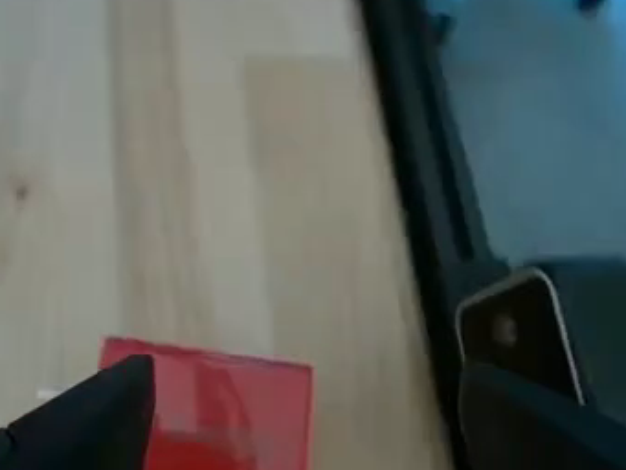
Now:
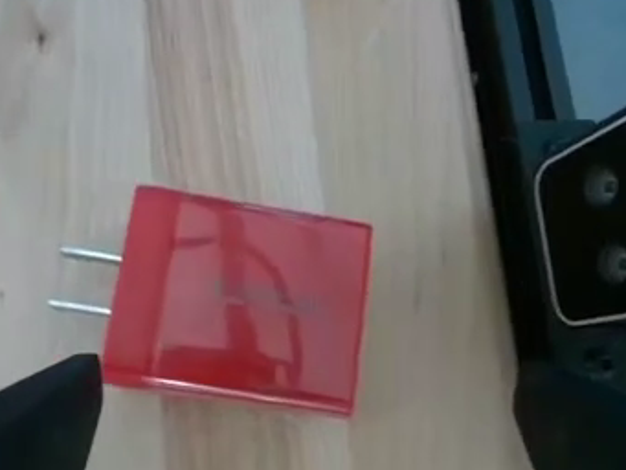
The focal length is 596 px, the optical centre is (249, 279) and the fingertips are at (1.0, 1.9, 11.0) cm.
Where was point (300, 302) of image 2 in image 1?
[252, 439]
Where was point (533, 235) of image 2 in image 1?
[457, 361]
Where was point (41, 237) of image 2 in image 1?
[19, 379]
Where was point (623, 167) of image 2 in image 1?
[520, 318]
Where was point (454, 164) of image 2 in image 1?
[388, 294]
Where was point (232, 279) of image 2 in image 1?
[192, 421]
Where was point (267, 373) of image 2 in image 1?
out of view
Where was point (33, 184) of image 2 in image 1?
[13, 329]
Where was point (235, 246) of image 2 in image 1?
[195, 391]
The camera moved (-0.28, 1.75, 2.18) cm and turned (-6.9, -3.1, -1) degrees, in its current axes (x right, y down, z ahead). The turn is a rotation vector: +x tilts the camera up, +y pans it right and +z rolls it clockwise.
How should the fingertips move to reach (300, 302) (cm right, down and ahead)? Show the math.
Same point in image 1: (252, 439)
Lens distortion: small
Corrected for the turn = (252, 439) rotated by (6.9, 3.1, 1) degrees = (282, 365)
Parallax in y = 365 - 302 = 63 px
Pixels from centre = 365 - 279 = 86 px
Depth = (focal length × move down - pixels from centre × move ahead) / parallax = (596 × 1.75 - 86 × 2.18) / 63 = (1043 - 187.48) / 63 = 855.52 / 63 = 13.6 cm
Right of the camera = (x - centre x) × depth / focal length = (300 - 249) × 13.6 / 596 = 1.2 cm
Down from the camera = (y - centre y) × depth / focal length = (302 - 279) × 13.6 / 596 = 0.5 cm
Offset = (right, down, depth) - fingertips = (1.2, 0.5, 13.6) - (1.0, 1.9, 11.0) = (0.2, -1.4, 2.6) cm
Would the fingertips close on that exact spot? no
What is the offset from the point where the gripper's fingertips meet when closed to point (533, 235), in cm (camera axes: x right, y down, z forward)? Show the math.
Same point in image 1: (457, 361)
Lens distortion: small
Corrected for the turn = (457, 361) rotated by (6.9, 3.1, 1) degrees = (491, 294)
Parallax in y = 294 - 235 = 59 px
Pixels from centre = 294 - 279 = 15 px
Depth = (focal length × move down - pixels from centre × move ahead) / parallax = (596 × 1.75 - 15 × 2.18) / 59 = (1043 - 32.7) / 59 = 1010.3 / 59 = 17.1 cm
Right of the camera = (x - centre x) × depth / focal length = (533 - 249) × 17.1 / 596 = 8.1 cm
Down from the camera = (y - centre y) × depth / focal length = (235 - 279) × 17.1 / 596 = -1.3 cm
Offset = (right, down, depth) - fingertips = (8.1, -1.3, 17.1) - (1.0, 1.9, 11.0) = (7.1, -3.2, 6.1) cm
Would the fingertips close on that exact spot? no
